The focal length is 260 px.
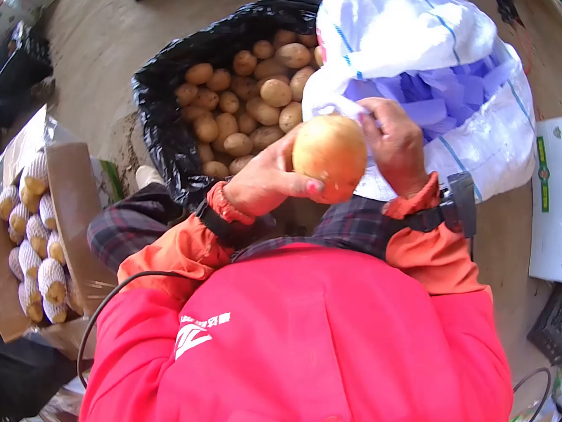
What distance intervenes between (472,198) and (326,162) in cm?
17.3

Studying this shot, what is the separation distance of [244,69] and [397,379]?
2.421ft

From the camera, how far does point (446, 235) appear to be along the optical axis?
0.247m

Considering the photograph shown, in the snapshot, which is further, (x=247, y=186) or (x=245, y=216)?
(x=245, y=216)

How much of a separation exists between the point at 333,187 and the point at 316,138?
0.159ft

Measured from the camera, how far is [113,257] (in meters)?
0.357

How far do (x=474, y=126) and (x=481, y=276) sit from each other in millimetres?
815

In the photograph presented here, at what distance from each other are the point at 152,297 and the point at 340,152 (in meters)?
0.232

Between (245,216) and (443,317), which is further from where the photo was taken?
(245,216)

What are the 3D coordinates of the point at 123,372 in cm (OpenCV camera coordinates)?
(-12.4, 13.0, 14.7)

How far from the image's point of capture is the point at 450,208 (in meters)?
0.236

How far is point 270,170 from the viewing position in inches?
9.70

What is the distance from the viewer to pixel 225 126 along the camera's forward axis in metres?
0.650

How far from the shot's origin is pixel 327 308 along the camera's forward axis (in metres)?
0.200

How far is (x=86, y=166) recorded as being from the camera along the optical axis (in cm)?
52.9

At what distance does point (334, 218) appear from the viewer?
19.07 inches

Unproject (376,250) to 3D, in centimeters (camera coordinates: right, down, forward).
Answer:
(16.7, 6.8, 42.3)

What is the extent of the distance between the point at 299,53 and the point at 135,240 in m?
0.530

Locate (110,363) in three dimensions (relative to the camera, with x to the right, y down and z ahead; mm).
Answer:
(-144, 130, 153)

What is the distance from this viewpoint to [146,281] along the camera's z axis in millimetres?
264
